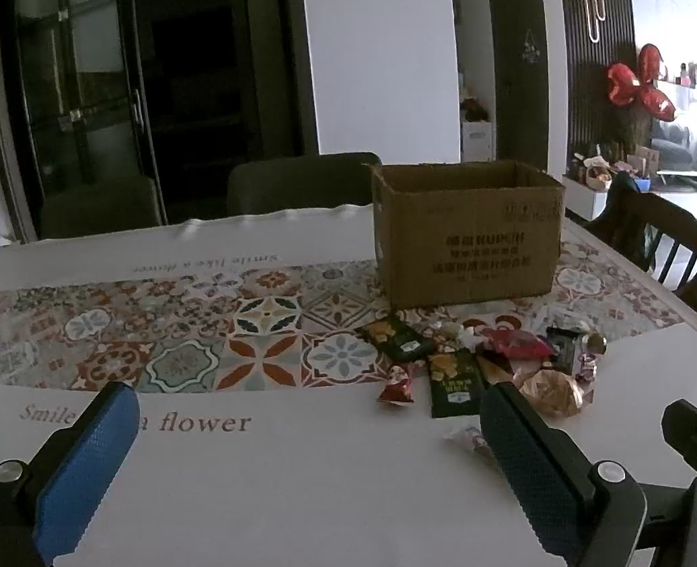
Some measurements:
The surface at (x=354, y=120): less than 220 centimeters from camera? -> yep
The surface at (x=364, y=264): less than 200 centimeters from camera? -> yep
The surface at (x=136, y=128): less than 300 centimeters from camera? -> yep
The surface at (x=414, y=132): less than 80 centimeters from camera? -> nope
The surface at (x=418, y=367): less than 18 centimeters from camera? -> nope
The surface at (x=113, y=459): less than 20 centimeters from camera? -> yep
